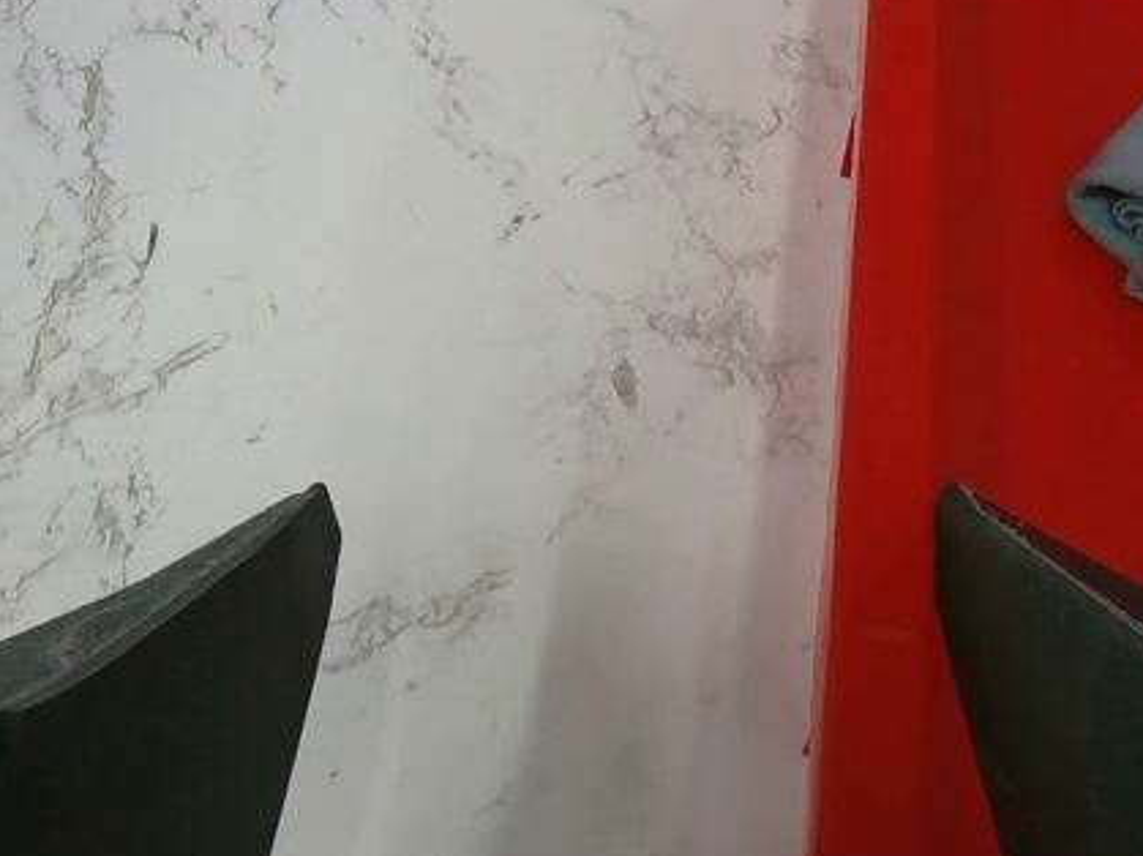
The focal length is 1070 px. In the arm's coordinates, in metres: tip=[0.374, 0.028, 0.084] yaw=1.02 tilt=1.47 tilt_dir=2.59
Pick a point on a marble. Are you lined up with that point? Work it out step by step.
Marble: at (287, 102)
Going straight down, the gripper lands at: (621, 696)
Offset right in the image ~ -0.094 m
Offset up in the image ~ 0.164 m
Image right, in the arm's axes = (cos(yaw), sin(yaw)) = (cos(1.02), sin(1.02)) = (0.523, 0.852)
Image up, in the arm's axes = (-sin(yaw), cos(yaw)) = (-0.852, 0.523)
Move = offset right * image right + offset up * image up = -0.094 * (0.523, 0.852) + 0.164 * (-0.852, 0.523) = (-0.189, 0.006) m
Goal = tip + move = (0.374, 0.028) + (-0.189, 0.006) = (0.185, 0.034) m
Length of the move = sqrt((-0.189)**2 + 0.006**2) = 0.189 m
Lined up (within 0.02 m)? 0.189 >= 0.02, so no
